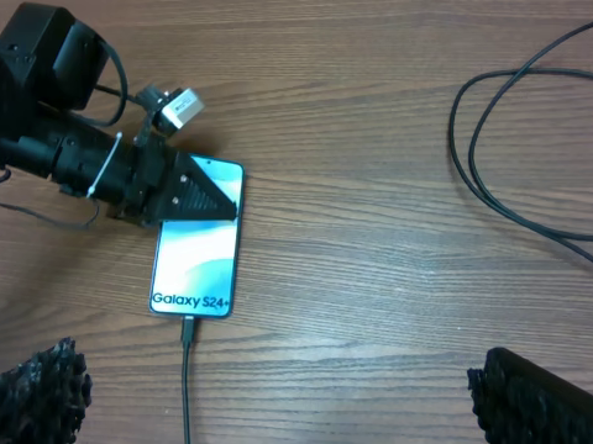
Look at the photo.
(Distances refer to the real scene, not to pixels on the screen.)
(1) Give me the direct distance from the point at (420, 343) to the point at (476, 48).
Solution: 329 mm
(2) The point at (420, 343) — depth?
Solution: 358 mm
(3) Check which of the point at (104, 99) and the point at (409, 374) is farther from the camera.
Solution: the point at (104, 99)
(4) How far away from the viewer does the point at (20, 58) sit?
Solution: 278 mm
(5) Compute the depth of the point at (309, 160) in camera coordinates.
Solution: 430 mm
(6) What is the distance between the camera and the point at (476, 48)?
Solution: 448 mm
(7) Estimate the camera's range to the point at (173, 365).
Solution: 378 mm
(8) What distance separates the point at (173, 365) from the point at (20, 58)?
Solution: 283 mm
